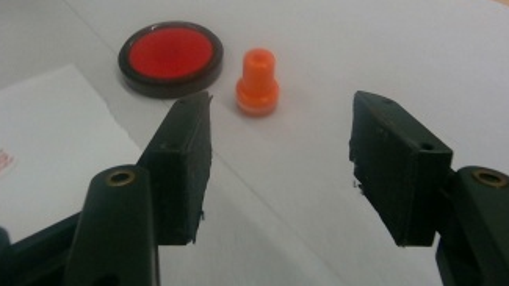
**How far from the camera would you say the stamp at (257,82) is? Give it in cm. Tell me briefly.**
Close to 19.2cm.

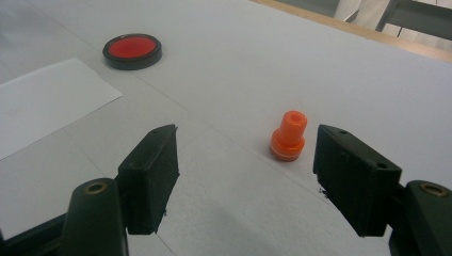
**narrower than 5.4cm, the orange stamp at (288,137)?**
yes

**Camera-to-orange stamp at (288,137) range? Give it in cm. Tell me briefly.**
Close to 17.3cm.

